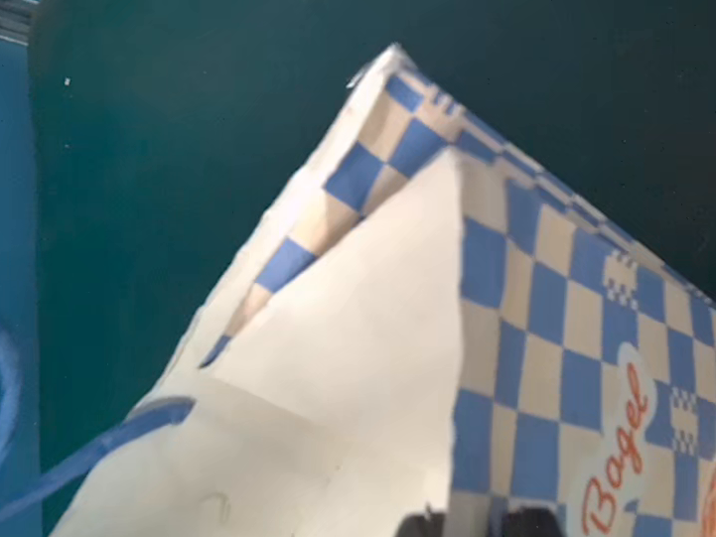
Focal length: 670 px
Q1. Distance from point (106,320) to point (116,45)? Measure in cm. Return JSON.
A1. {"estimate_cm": 22.1}

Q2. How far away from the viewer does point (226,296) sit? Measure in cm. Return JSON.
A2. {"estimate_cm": 13.1}

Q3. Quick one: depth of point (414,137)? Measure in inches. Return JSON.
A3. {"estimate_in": 4.4}

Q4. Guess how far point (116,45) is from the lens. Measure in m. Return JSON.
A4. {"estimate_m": 0.600}

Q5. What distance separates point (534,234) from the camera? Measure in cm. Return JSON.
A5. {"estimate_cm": 11.7}

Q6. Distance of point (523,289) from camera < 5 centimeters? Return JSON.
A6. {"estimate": false}

